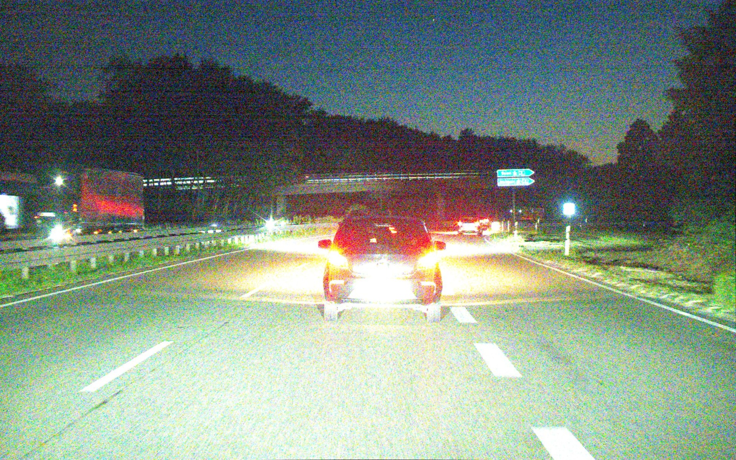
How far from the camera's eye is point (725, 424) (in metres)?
9.73

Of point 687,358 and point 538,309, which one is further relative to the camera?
point 538,309

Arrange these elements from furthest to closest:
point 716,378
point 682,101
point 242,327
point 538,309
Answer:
1. point 682,101
2. point 538,309
3. point 242,327
4. point 716,378

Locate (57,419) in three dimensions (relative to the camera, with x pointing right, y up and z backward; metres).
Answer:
(-2.25, -1.41, -9.59)

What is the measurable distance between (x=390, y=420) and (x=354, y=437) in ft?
2.52

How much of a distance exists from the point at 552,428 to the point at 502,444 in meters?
0.78

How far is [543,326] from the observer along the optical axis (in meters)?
17.8

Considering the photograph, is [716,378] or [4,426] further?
[716,378]

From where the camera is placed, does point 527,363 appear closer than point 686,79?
Yes

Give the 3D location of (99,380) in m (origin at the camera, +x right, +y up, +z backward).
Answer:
(-2.39, -1.38, -11.80)

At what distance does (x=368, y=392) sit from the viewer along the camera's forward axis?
11.2m

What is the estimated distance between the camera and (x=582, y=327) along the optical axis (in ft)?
58.1

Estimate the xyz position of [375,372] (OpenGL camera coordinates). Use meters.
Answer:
(0.09, -1.40, -12.55)

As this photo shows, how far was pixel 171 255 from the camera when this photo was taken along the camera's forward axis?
127 feet

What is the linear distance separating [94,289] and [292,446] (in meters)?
17.0

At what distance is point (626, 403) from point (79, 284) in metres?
17.6

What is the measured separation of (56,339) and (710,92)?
18.8 metres

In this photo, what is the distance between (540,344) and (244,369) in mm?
4186

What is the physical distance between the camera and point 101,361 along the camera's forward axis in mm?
13149

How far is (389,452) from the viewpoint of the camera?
8.50 m

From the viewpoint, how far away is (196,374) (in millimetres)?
12235

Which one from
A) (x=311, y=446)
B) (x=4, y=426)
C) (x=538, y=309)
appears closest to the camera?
(x=311, y=446)

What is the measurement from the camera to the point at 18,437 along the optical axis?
29.1ft
